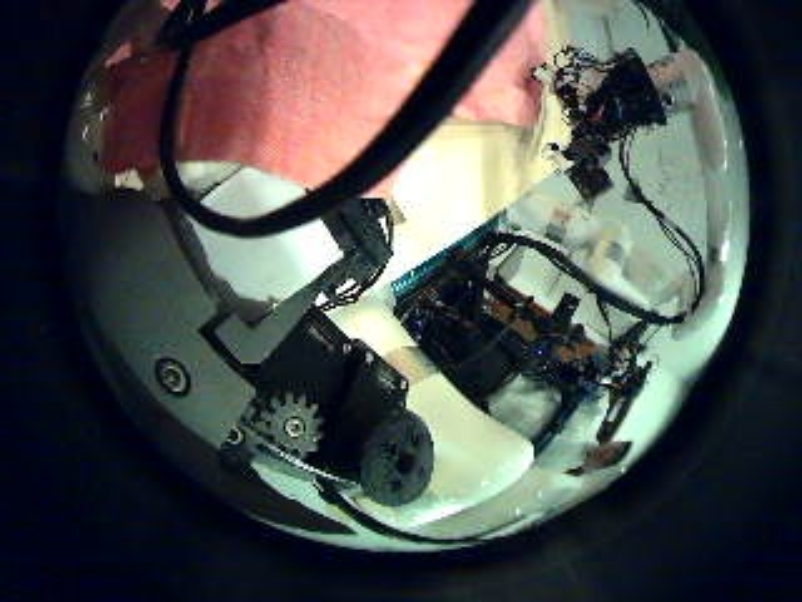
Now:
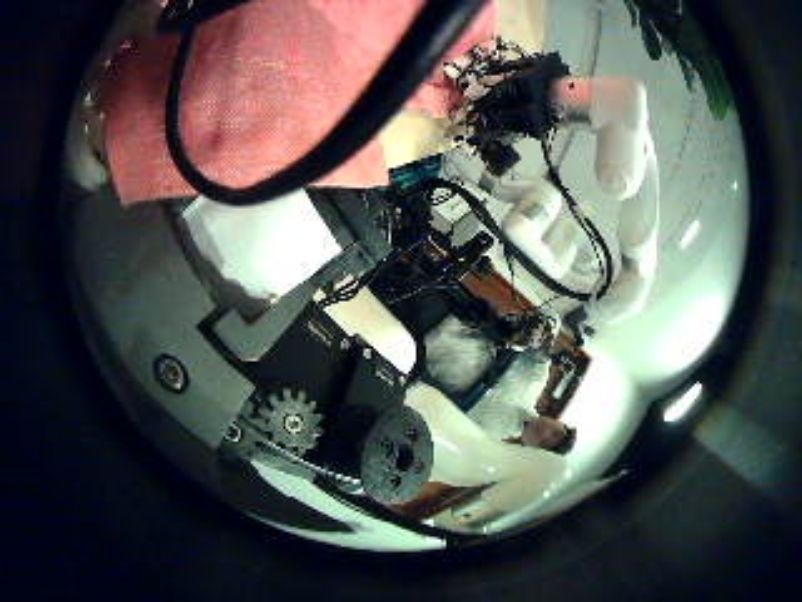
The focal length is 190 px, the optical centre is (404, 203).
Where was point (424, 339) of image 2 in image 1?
[486, 398]
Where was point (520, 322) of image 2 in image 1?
[586, 364]
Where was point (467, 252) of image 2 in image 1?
[555, 321]
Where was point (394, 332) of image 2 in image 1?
[515, 442]
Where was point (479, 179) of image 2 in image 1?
[547, 229]
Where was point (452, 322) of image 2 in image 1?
[515, 379]
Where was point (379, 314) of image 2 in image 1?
[497, 431]
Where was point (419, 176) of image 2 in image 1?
[480, 235]
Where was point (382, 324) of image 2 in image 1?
[503, 441]
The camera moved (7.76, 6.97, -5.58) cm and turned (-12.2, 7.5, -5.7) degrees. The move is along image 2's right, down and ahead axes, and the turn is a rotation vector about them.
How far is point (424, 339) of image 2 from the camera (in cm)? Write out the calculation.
Same point in image 1: (486, 398)
Lens distortion: too large to triangulate
Estimated depth ~ 59.6 cm
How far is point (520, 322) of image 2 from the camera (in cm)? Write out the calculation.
Same point in image 1: (586, 364)
Lens distortion: too large to triangulate
Estimated depth ~ 54.4 cm
